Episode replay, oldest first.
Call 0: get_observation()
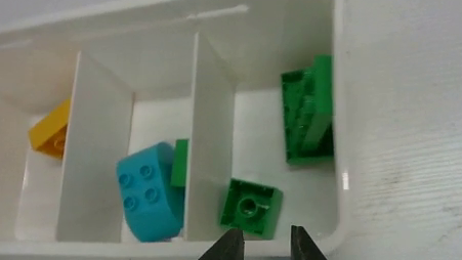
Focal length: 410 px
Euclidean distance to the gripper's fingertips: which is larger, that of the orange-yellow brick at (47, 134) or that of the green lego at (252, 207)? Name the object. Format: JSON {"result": "orange-yellow brick"}
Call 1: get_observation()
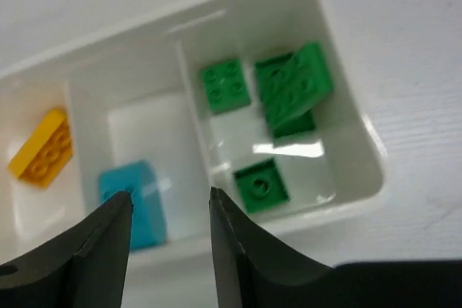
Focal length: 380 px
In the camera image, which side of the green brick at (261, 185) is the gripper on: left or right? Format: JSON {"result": "left"}
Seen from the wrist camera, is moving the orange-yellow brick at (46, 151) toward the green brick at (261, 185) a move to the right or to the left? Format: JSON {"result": "right"}
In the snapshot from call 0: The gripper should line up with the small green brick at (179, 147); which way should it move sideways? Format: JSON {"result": "left"}
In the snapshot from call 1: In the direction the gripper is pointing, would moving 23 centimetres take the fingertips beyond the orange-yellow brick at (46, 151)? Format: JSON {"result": true}
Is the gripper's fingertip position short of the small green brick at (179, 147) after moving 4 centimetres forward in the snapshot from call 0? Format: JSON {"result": true}
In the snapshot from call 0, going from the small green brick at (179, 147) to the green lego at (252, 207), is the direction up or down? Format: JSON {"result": "down"}
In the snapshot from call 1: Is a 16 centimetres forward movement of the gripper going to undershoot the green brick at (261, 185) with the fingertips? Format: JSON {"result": false}
